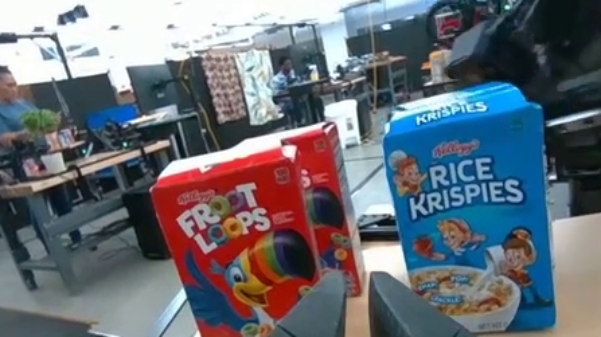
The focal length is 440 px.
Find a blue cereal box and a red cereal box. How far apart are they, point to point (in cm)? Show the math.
Blue cereal box: pixel (463, 138), depth ≈ 21.0 cm
Red cereal box: pixel (227, 194), depth ≈ 21.2 cm
Difference in the image plane ≈ 11.7 cm
Depth difference = 21.2 - 21.0 = 0.2 cm
Total distance = √(difference in the image plane² + depth difference²) = √(11.7² + 0.2²) = 11.7 cm
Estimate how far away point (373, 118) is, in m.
4.843
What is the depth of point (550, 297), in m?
0.223
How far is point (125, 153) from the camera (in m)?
3.334
